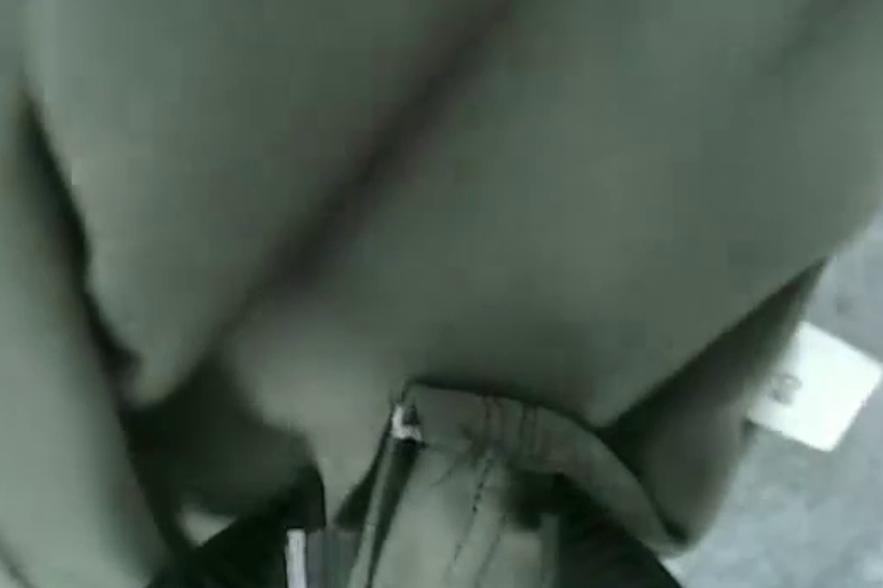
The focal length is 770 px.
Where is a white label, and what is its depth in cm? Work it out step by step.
Position in the image: (817, 385)
Edge pixels: (786, 439), (847, 342)
Apparent size = sqrt((847 - 786)**2 + (439 - 342)**2) = 115 px
Real size ~ 1.9 cm
Depth = focal length * real size / apparent size = 770 * 1.9 / 115 = 12.7 cm
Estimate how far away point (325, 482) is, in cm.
12.2
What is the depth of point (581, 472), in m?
0.12
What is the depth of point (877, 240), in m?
0.12
